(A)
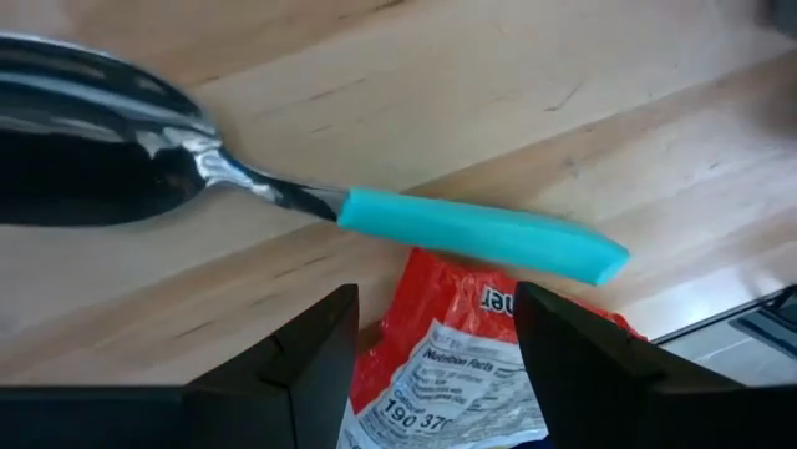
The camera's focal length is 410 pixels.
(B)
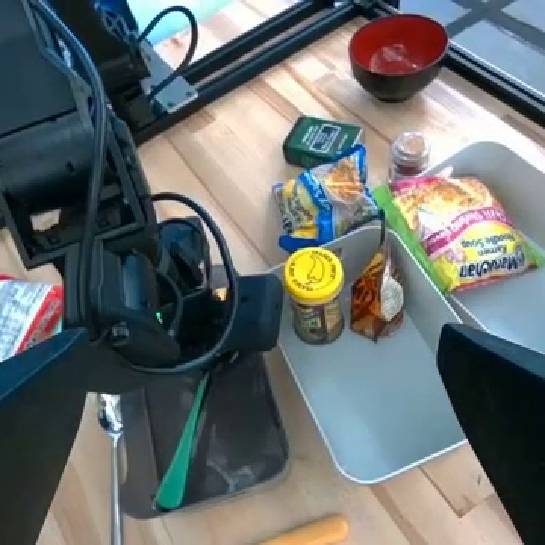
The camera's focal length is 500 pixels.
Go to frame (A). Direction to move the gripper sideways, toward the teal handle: right.
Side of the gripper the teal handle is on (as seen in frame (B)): left
